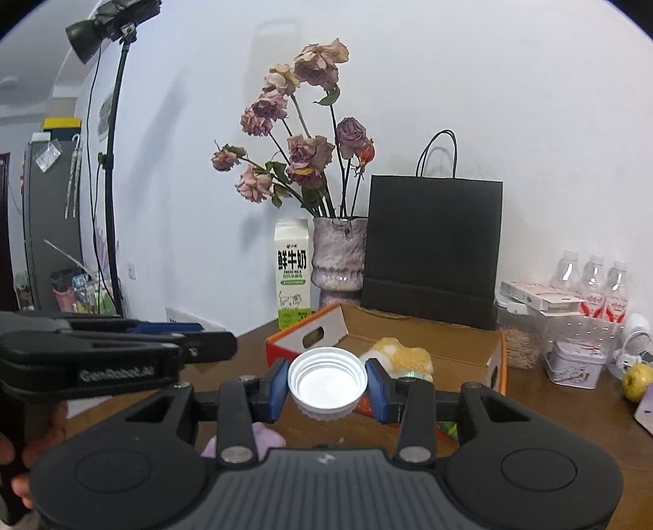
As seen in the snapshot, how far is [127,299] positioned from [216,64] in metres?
1.347

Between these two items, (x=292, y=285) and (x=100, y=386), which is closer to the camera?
(x=100, y=386)

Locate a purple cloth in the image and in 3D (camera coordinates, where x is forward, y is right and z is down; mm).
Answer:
(267, 439), at (267, -59, 141)

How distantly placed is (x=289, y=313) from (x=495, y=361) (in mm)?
417

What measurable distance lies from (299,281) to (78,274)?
190.4 centimetres

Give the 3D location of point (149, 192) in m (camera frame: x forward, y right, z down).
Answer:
(1.146, -0.810, -0.460)

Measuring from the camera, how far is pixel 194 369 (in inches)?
18.69

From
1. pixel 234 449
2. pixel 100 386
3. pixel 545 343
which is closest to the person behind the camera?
pixel 234 449

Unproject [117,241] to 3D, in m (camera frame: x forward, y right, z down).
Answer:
(1.438, -1.227, -0.302)

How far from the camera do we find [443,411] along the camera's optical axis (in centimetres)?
8.8

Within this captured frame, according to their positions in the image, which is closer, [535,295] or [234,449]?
[234,449]

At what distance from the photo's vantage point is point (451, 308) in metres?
0.508

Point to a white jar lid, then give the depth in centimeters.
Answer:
(326, 381), 13.0 centimeters

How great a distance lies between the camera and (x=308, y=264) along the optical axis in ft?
2.032

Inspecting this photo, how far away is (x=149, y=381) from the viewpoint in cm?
10.8

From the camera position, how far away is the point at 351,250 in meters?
0.592

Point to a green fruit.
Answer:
[636, 381]

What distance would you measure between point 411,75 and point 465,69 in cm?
12.5

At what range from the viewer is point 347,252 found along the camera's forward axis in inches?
23.31

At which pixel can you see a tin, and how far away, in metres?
[576,362], 0.380 metres

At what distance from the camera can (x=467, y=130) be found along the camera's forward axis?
1.679 feet
